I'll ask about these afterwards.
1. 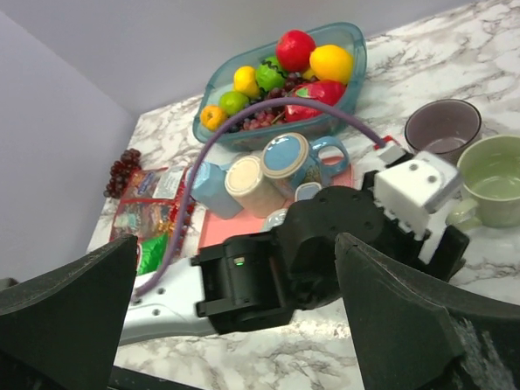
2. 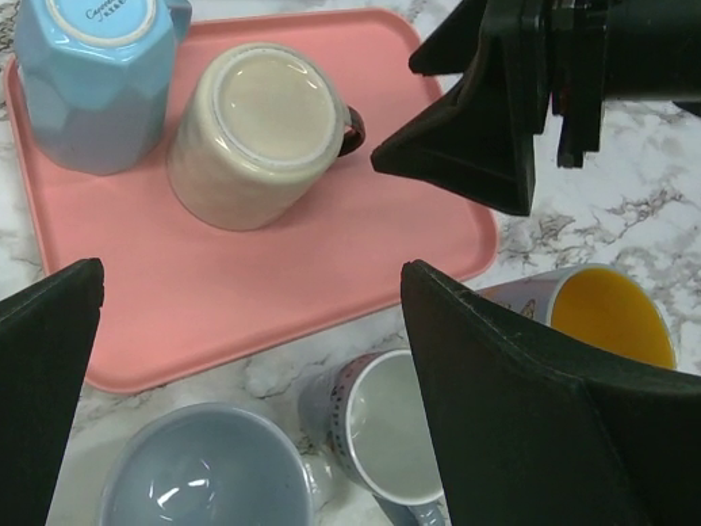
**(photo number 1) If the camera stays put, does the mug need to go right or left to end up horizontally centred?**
left

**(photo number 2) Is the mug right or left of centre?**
left

